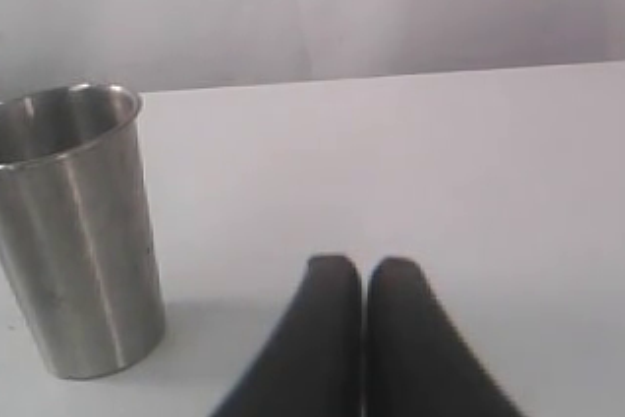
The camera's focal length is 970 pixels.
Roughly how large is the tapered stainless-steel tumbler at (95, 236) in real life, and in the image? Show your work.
True span: about 12.8 cm
Edges: (27, 98), (152, 350)
Apparent span = sqrt((152 - 27)^2 + (350 - 98)^2) = 281 px
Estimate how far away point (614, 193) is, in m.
0.53
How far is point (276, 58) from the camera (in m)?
0.86
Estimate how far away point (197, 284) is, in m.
0.51
